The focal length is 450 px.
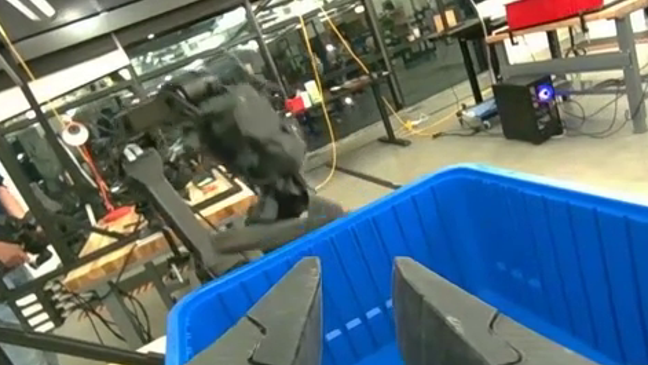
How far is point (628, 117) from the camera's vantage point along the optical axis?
3.19 meters

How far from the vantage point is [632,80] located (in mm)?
2903

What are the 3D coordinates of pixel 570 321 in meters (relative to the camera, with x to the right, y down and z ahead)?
(0.289, 0.163, 0.518)

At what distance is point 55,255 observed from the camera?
1.81 meters

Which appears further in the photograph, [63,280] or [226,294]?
[63,280]

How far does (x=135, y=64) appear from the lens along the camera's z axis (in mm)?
4711

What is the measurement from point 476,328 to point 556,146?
11.758 ft

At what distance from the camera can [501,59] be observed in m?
3.77

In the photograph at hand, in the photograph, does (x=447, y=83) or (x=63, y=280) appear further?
(x=447, y=83)

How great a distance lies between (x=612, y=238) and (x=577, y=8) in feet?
10.66

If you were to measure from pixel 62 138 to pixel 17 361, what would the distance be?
82.26 inches

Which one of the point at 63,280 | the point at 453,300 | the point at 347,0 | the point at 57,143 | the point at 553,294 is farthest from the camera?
the point at 347,0

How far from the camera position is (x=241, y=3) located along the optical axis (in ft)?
15.85

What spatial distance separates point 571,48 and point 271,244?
361.1 cm

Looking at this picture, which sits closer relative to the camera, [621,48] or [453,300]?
[453,300]

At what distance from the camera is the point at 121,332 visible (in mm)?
1726

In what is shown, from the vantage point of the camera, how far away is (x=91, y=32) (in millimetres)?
4414

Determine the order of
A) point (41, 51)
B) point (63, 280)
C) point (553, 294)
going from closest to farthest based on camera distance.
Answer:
point (553, 294)
point (63, 280)
point (41, 51)

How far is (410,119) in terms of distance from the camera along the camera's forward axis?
519.0 centimetres

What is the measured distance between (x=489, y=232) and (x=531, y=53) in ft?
12.01

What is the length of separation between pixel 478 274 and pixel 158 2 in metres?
4.77

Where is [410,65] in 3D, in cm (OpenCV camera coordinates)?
(101.3, -136.2, 528.6)

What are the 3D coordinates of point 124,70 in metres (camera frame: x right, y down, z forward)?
(-2.050, -1.143, 4.624)
